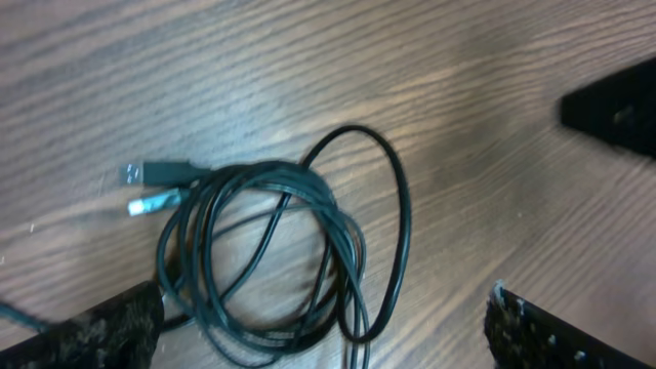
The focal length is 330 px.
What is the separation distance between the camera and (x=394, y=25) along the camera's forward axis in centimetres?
25.9

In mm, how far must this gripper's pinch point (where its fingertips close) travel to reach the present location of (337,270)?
135

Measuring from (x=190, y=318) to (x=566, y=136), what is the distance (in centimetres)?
35.7

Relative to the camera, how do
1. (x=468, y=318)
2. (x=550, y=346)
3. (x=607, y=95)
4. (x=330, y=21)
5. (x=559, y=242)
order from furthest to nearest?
(x=559, y=242) > (x=468, y=318) > (x=330, y=21) > (x=607, y=95) > (x=550, y=346)

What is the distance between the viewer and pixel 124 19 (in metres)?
0.194

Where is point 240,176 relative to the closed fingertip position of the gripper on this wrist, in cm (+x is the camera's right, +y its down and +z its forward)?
(-5.3, -3.9, 10.7)

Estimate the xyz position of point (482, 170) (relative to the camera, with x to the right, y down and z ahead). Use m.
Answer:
(0.129, -0.012, 0.279)

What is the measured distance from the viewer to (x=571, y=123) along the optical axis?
13.5cm

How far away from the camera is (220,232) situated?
204 mm

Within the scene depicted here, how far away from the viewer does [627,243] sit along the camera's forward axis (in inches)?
13.41

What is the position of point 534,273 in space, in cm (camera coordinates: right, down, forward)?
(18.2, 7.8, 29.3)

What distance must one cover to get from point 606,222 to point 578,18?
20.9 centimetres

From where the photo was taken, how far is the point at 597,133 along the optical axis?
0.421 ft

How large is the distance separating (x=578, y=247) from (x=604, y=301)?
6.3 cm

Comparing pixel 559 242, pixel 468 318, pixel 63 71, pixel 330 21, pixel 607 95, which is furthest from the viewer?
pixel 559 242

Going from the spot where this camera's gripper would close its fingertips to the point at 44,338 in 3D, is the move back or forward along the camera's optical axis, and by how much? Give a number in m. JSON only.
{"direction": "back", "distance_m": 0.034}

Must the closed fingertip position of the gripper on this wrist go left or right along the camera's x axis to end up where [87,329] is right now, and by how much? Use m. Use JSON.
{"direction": "left", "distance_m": 0.048}

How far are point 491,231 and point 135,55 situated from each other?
11.34 inches

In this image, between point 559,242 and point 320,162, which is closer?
point 320,162

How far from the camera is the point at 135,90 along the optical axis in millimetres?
193

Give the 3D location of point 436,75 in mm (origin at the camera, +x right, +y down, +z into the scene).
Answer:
(87, -89, 269)

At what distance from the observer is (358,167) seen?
0.786 feet

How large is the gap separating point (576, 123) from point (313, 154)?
0.146m

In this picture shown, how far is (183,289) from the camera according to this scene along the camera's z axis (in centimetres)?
19.5

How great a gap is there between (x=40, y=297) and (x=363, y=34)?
0.845 feet

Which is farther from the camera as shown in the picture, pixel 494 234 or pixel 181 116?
pixel 494 234

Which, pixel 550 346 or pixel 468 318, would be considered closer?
pixel 550 346
